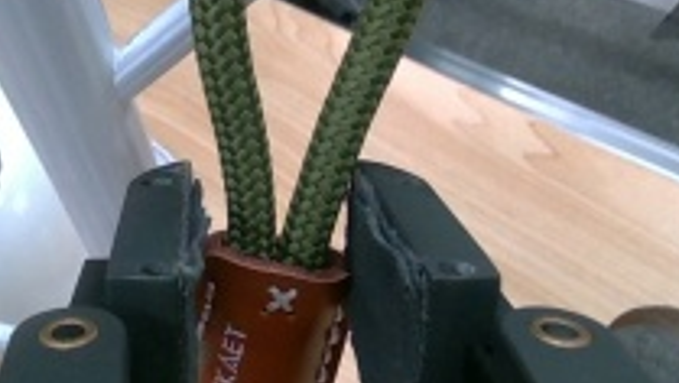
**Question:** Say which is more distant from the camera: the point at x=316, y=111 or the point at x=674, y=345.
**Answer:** the point at x=316, y=111

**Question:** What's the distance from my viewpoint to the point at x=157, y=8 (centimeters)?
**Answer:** approx. 44.8 cm

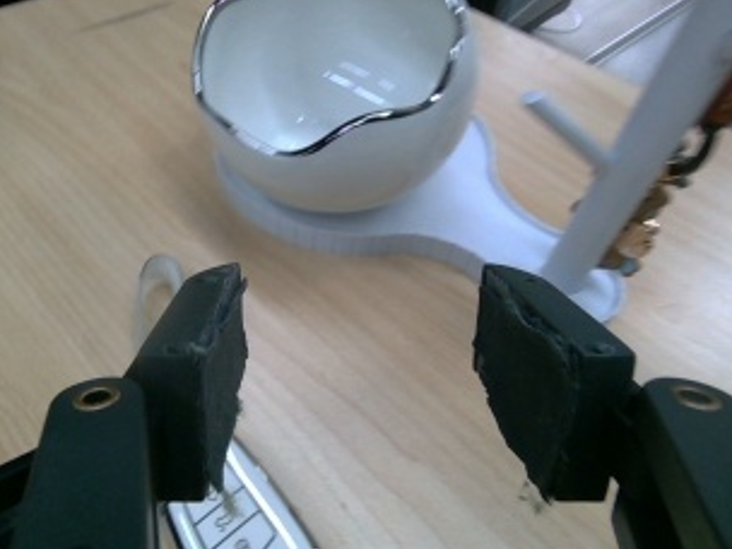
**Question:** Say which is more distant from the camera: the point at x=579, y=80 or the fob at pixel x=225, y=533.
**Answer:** the point at x=579, y=80

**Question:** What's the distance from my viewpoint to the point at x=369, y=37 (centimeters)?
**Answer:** approx. 28.3 cm

